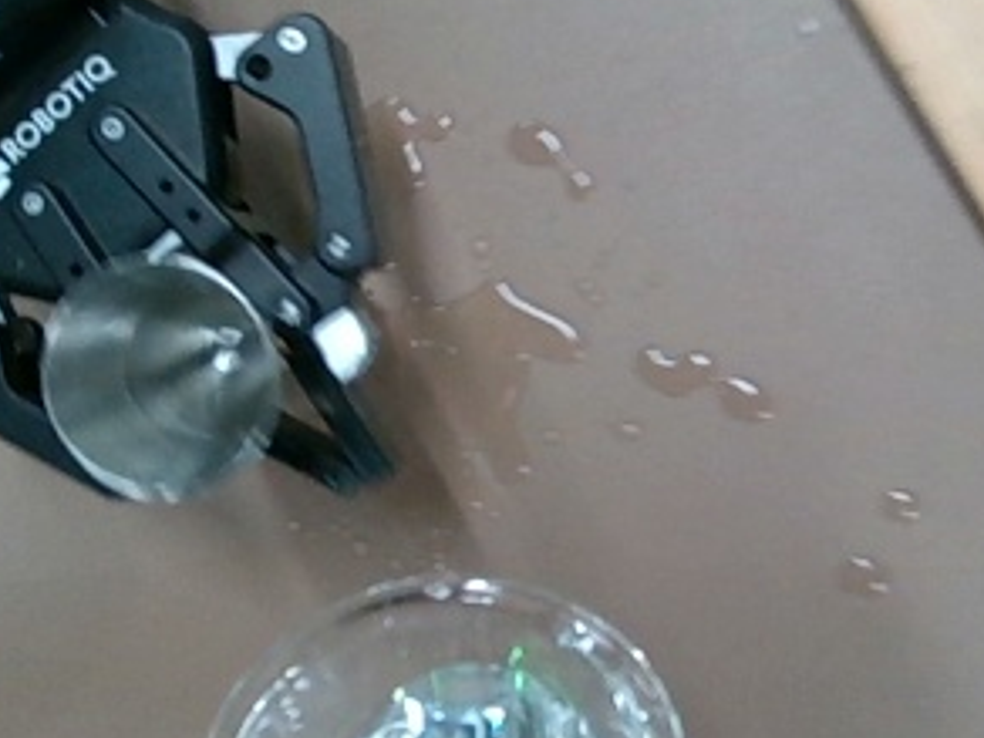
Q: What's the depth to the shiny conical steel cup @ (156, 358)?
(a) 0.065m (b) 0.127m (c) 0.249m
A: c
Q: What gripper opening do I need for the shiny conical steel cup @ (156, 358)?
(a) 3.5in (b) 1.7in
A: b
